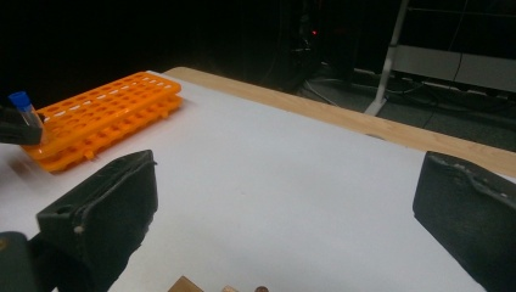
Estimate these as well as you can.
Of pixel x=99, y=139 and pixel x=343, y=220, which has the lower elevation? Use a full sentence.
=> Of pixel x=99, y=139 and pixel x=343, y=220, pixel x=343, y=220 is lower.
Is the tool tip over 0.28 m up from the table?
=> no
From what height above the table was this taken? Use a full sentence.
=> The camera is 0.243 m above the table.
